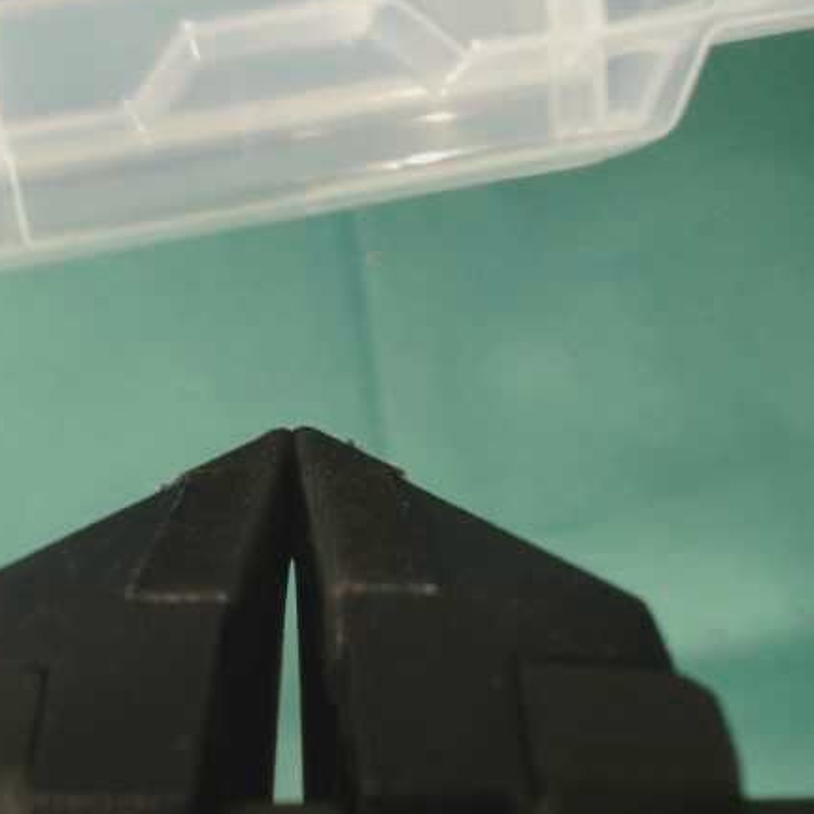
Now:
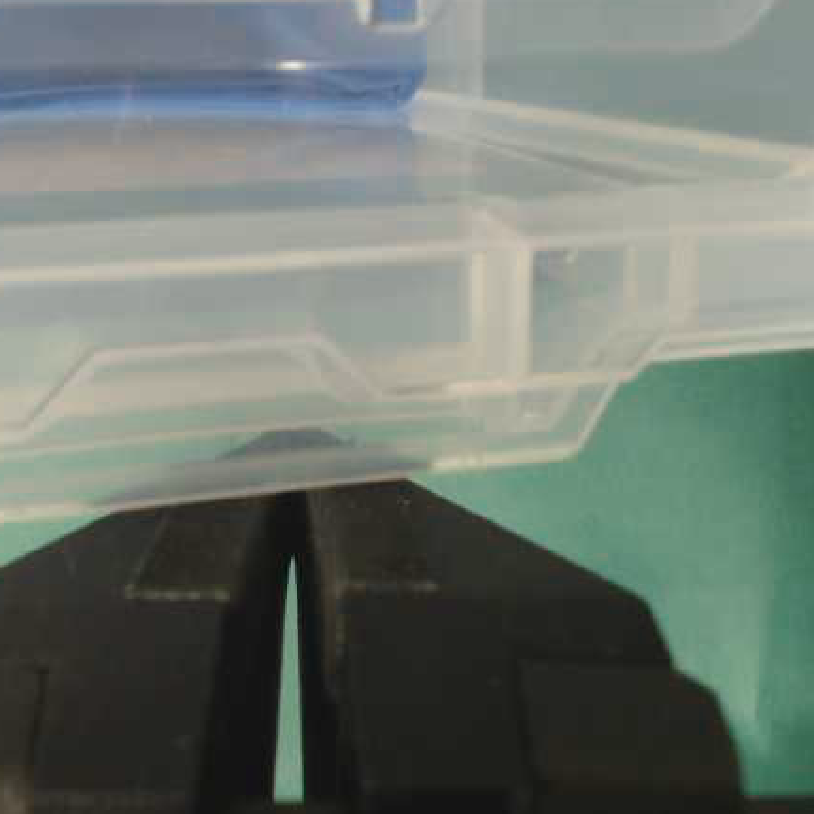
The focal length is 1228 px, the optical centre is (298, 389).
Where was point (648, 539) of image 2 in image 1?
[798, 375]
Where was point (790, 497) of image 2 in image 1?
out of view
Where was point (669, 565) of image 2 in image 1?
out of view
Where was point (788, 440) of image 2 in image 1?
out of view
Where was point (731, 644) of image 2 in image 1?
out of view
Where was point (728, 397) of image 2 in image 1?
out of view
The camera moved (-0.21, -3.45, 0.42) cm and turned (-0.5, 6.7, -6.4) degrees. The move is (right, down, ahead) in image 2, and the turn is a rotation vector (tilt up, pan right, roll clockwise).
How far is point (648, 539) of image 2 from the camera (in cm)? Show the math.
In image 1: (798, 375)
Lens distortion: small
With the camera's turn undone = (798, 375) rotated by (0.5, -6.7, 6.4) degrees = (637, 411)
Shift in y = 411 - 539 = -128 px
Pixels from centre = 411 - 389 = 22 px
Depth = (focal length * move down - pixels from centre * move ahead) / shift = (1228 * (-3.45) - 22 * 0.42) / (-128) = (-4236.6 - 9.24) / (-128) = -4245.84 / (-128) = 33.2 cm
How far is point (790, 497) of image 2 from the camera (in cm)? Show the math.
In image 1: out of view, so can't triangulate
Depth by eye ≈ 34.0 cm
